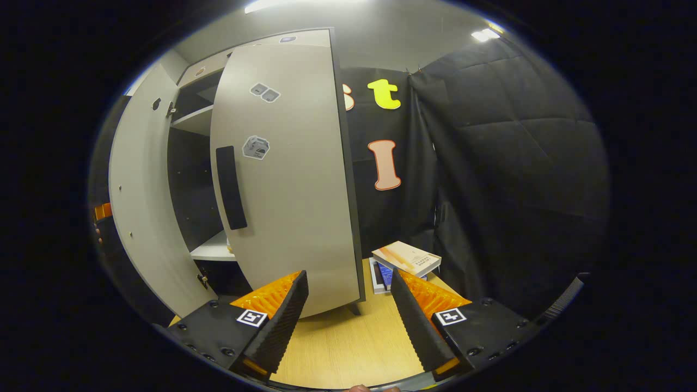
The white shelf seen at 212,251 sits 36.1 centimeters from the camera.
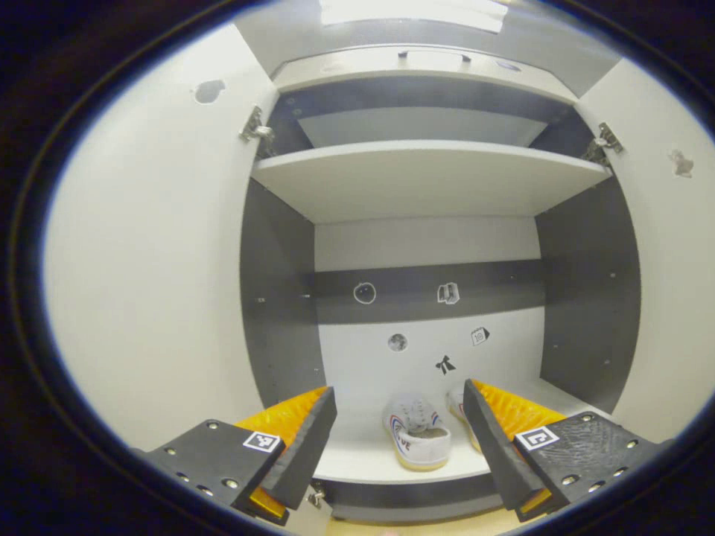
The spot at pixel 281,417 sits 9.3 centimeters from the camera.
